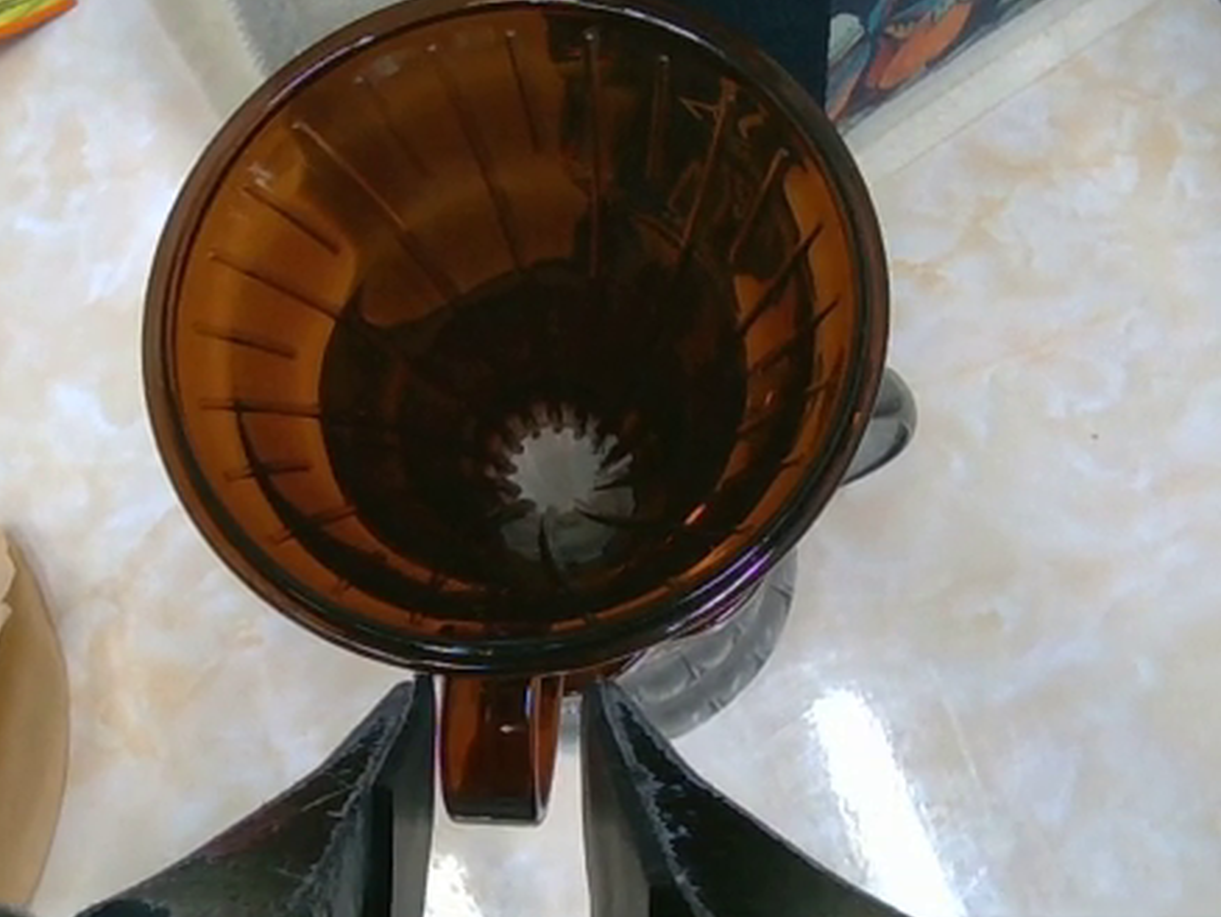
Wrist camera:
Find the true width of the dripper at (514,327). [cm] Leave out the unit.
10.2

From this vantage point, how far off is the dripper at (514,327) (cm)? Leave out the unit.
20.1

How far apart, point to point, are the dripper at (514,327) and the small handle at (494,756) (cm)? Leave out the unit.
8.9

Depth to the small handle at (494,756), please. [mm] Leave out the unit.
144

